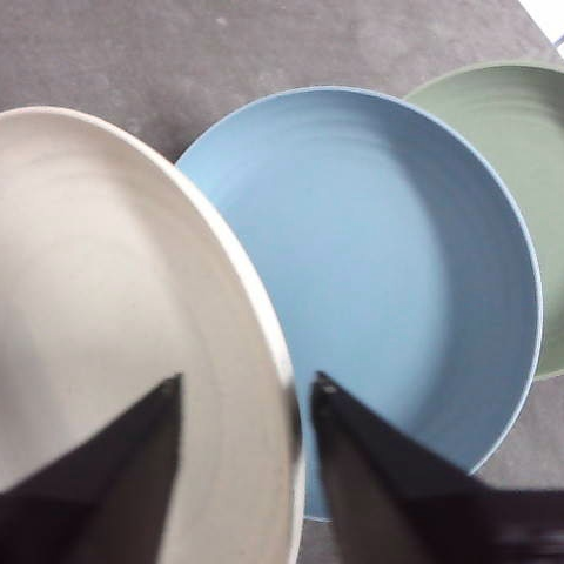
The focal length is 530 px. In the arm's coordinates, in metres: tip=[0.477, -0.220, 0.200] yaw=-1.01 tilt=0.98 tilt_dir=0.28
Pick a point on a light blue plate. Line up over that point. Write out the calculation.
Light blue plate: pixel (383, 235)
Where the gripper would land: (246, 390)
Gap right in the picture: about 0.089 m
Gap up in the picture: about 0.106 m
Picture right, in the arm's axes = (cos(yaw), sin(yaw)) = (cos(-1.01), sin(-1.01)) = (0.532, -0.847)
Picture up, in the arm's axes = (-sin(yaw), cos(yaw)) = (0.847, 0.532)
Move = gap right * picture right + gap up * picture up = 0.089 * (0.532, -0.847) + 0.106 * (0.847, 0.532) = (0.137, -0.019) m
New position = tip + move = (0.477, -0.220) + (0.137, -0.019) = (0.614, -0.239) m
Distance to move = sqrt(0.137^2 + (-0.019)^2) = 0.138 m
Lined up already (within 0.02 m)? 0.138 >= 0.02, so no
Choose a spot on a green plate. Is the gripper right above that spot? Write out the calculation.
Green plate: pixel (539, 120)
Where the gripper would land: (246, 390)
Gap right in the picture: about 0.200 m
Gap up in the picture: about 0.207 m
Picture right, in the arm's axes = (cos(yaw), sin(yaw)) = (cos(-1.01), sin(-1.01)) = (0.532, -0.847)
Picture up, in the arm's axes = (-sin(yaw), cos(yaw)) = (0.847, 0.532)
Move = gap right * picture right + gap up * picture up = 0.200 * (0.532, -0.847) + 0.207 * (0.847, 0.532) = (0.282, -0.059) m
New position = tip + move = (0.477, -0.220) + (0.282, -0.059) = (0.759, -0.279) m
Distance to move = sqrt(0.282^2 + (-0.059)^2) = 0.288 m
Lined up (within 0.02 m)? 0.288 >= 0.02, so no
